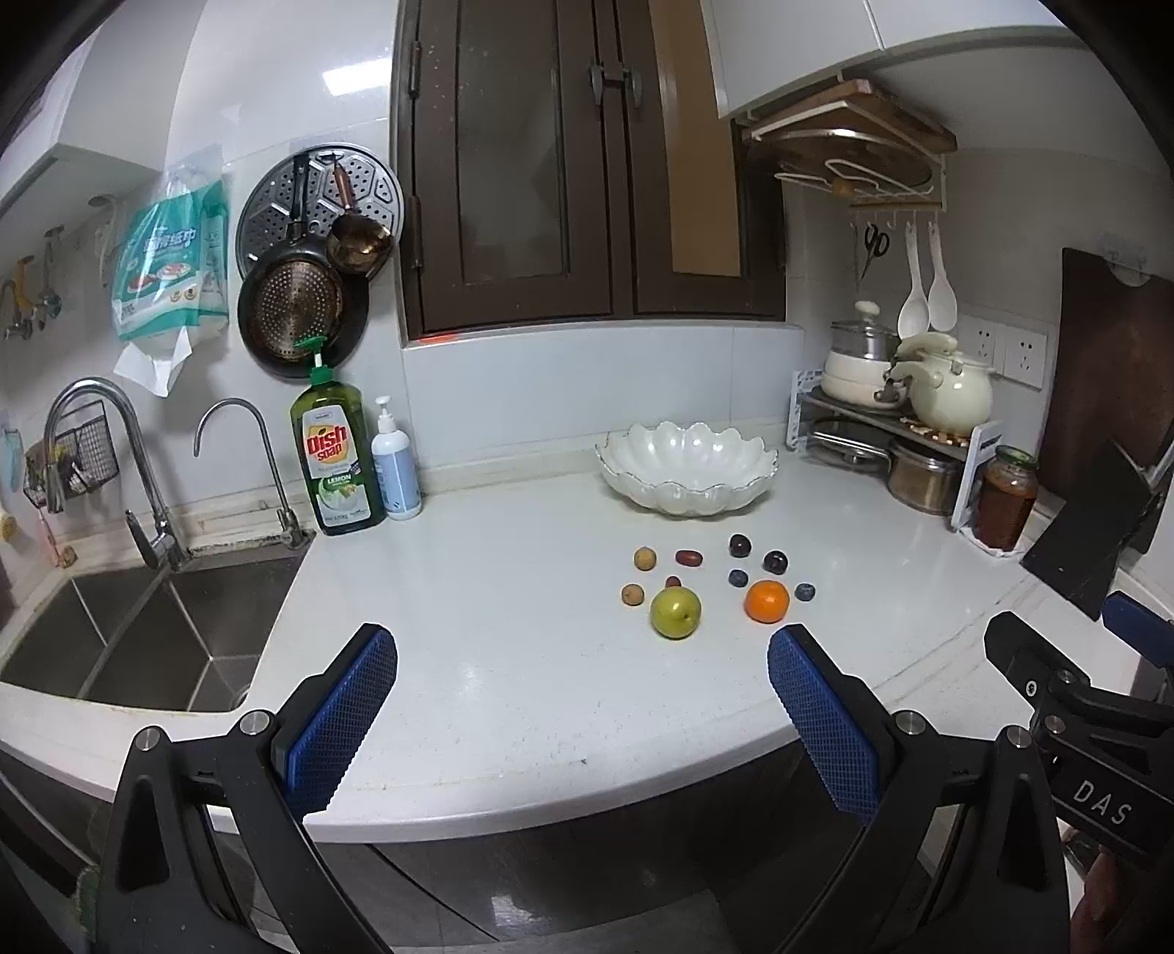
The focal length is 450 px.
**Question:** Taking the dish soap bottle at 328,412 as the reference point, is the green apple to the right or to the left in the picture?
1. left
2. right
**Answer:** 2.

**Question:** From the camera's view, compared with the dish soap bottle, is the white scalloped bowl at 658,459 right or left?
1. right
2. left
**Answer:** 1.

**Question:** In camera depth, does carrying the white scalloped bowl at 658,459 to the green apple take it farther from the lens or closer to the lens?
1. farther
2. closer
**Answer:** 2.

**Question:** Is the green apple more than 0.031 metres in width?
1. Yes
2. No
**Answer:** 1.

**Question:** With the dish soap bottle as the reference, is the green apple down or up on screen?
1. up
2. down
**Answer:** 2.

